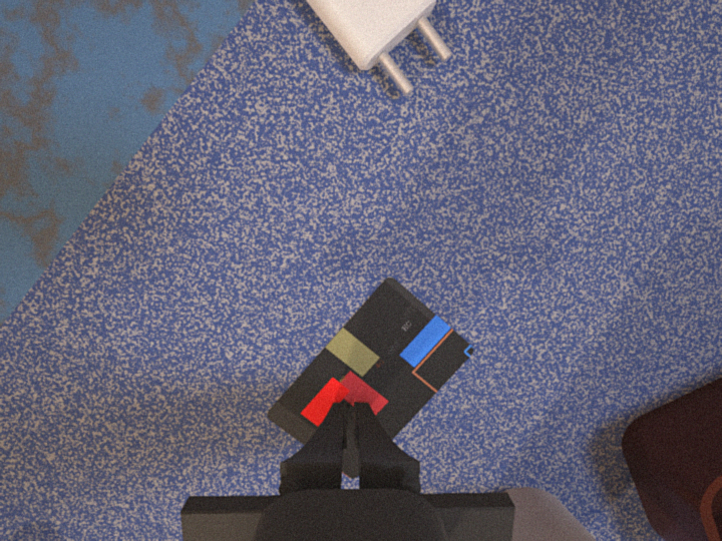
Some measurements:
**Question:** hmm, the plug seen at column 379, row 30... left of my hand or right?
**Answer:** right

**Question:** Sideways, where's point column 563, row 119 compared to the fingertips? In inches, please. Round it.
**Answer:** right: 4 in

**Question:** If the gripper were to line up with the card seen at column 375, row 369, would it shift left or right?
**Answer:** right

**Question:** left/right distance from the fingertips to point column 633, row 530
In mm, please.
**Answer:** right: 148 mm

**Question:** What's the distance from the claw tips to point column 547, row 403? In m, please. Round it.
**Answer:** 0.09 m

